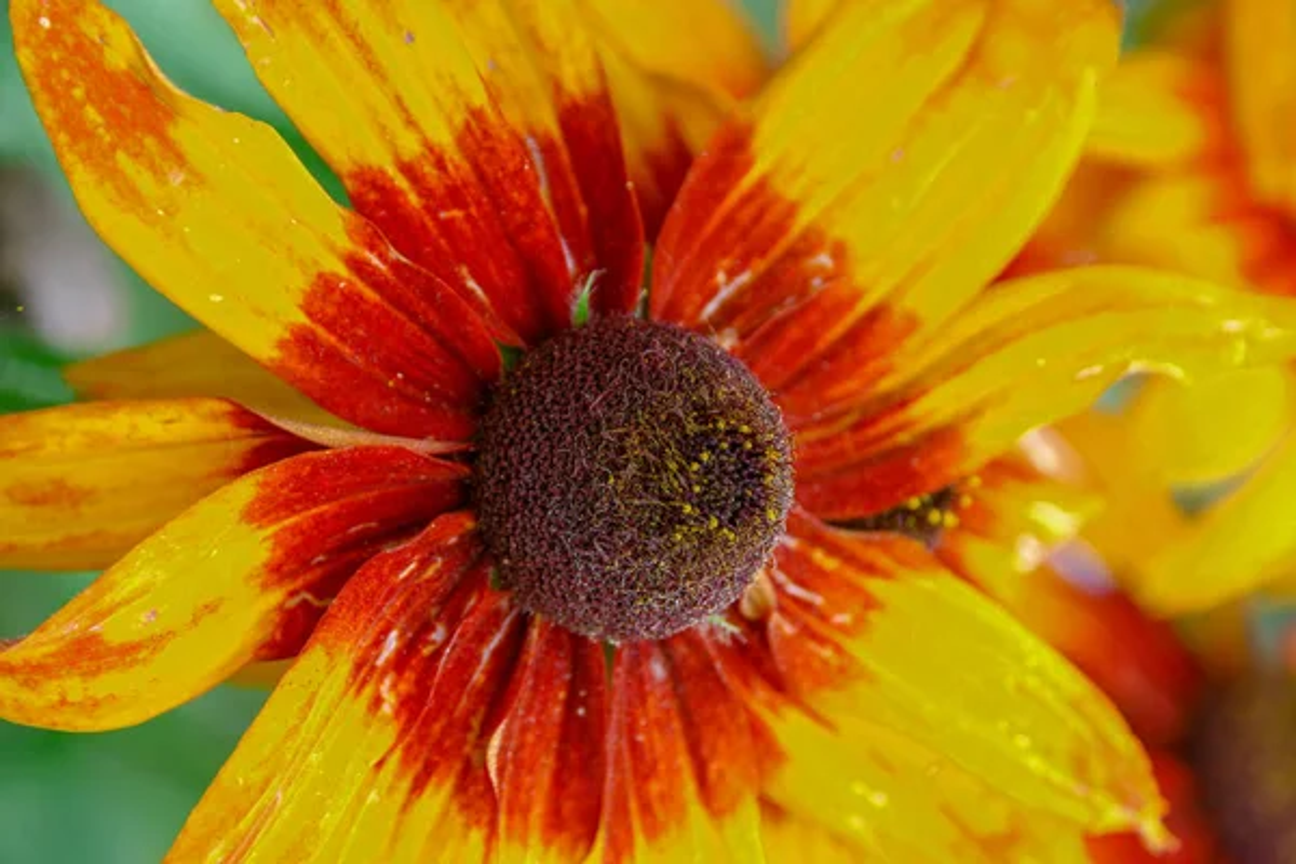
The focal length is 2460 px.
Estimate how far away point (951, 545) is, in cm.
17.2
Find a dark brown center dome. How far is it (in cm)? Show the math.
Location: (631, 478)
Edge pixels: (571, 629), (692, 335)
Size in pixels = sqrt((692 - 571)^2 + (629 - 335)^2) = 318 px
Physical size: about 1.8 cm
Distance from the camera = focal length * physical size / size in pixels = 2460 * 1.8 / 318 = 13.9 cm
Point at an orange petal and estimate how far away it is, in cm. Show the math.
Location: (949, 677)
Edge pixels: (776, 564), (1161, 811)
Size in pixels = sqrt((1161 - 776)^2 + (811 - 564)^2) = 457 px
Physical size: about 3.0 cm
Distance from the camera = focal length * physical size / size in pixels = 2460 * 3.0 / 457 = 16.1 cm
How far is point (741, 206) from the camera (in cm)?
15.4
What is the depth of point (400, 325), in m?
0.144
